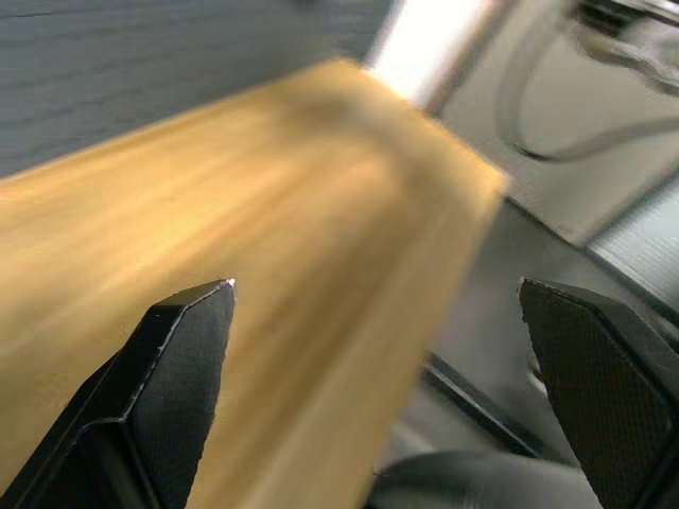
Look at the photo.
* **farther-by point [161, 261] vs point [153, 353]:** 0.19 meters.
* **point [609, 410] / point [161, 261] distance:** 0.25 meters.
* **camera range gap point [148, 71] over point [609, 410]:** 0.24 meters.
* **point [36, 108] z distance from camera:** 0.25 meters.
